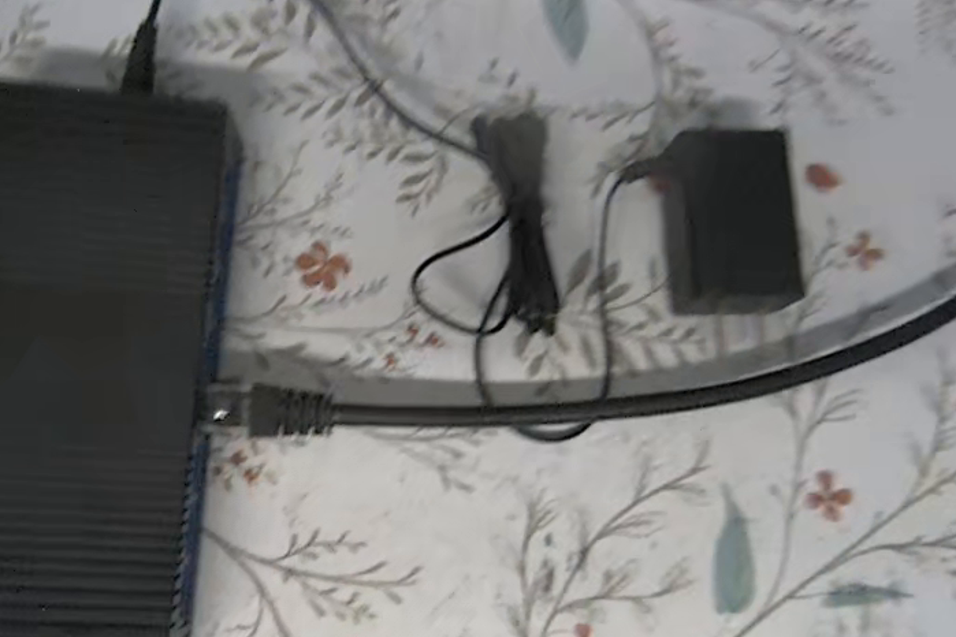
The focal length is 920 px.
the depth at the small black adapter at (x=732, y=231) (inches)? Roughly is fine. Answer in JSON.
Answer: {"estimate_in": 11}
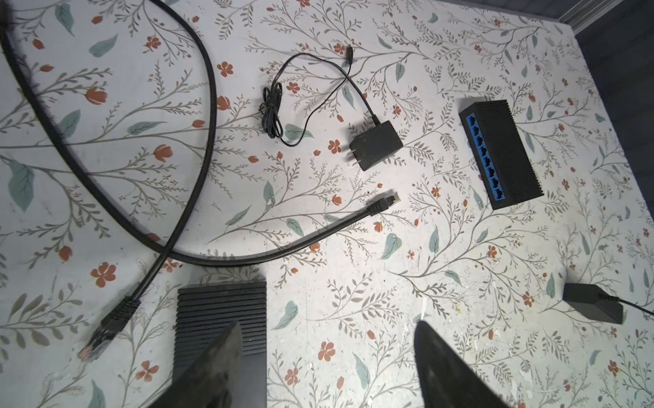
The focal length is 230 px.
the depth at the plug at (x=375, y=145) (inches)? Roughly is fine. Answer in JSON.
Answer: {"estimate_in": 10}
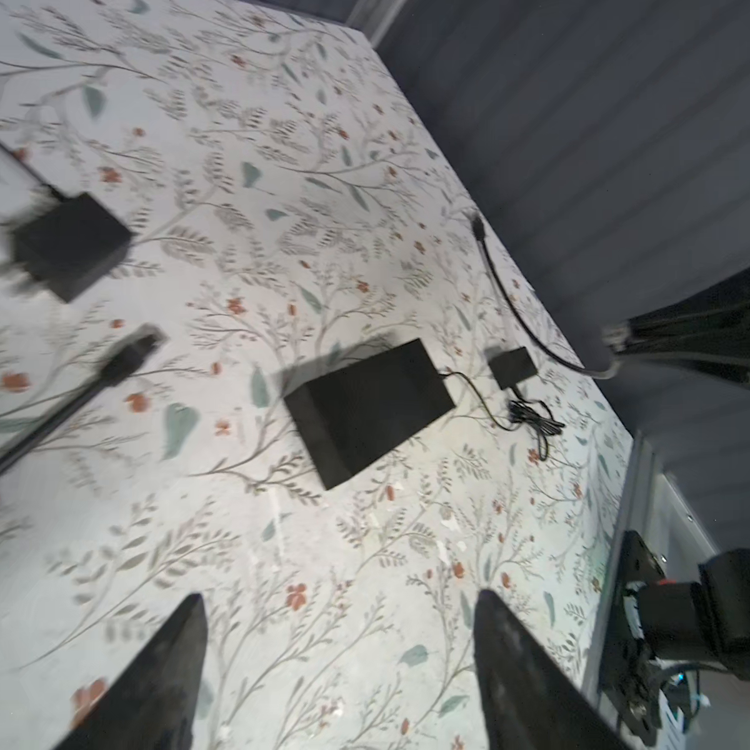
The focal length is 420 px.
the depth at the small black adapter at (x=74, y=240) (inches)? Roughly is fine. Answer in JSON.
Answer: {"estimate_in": 9}
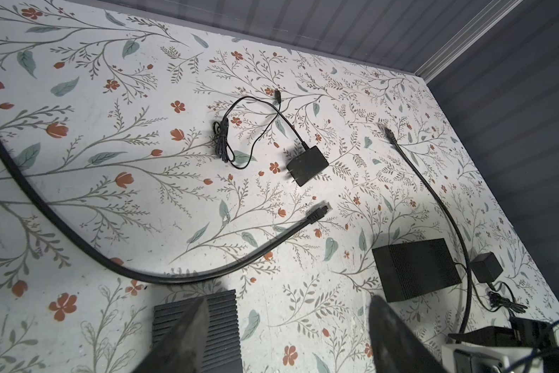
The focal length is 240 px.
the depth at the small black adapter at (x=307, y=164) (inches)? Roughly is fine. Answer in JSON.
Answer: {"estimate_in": 13}
